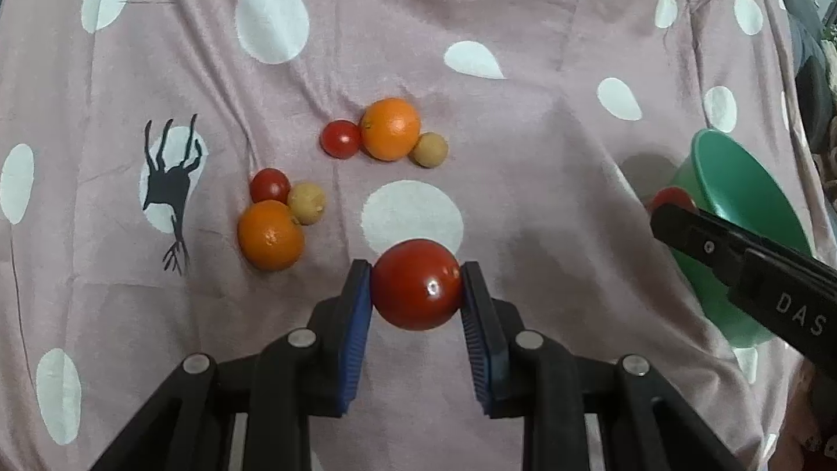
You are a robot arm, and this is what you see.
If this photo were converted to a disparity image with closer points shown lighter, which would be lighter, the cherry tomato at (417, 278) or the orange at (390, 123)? The cherry tomato
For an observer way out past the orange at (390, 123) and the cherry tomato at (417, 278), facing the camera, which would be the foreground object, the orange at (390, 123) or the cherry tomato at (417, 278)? The orange
